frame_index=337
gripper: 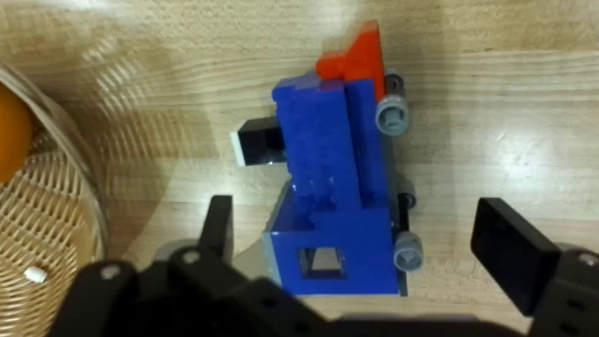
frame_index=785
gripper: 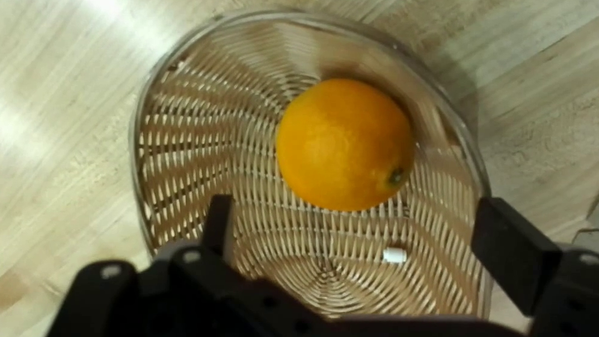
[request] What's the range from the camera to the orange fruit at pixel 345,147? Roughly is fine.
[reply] roughly 7 inches
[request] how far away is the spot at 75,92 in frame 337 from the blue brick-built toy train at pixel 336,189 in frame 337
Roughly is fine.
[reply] roughly 6 inches
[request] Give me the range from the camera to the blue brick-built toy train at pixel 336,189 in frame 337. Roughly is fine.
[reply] roughly 7 inches
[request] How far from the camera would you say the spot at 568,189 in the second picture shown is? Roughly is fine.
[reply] roughly 8 inches
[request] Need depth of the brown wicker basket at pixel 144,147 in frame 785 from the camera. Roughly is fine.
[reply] roughly 8 inches
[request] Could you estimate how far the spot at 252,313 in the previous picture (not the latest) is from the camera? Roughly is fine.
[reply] roughly 3 inches
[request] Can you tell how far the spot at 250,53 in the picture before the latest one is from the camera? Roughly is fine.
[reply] roughly 8 inches
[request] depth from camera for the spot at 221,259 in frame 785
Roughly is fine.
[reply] roughly 5 inches
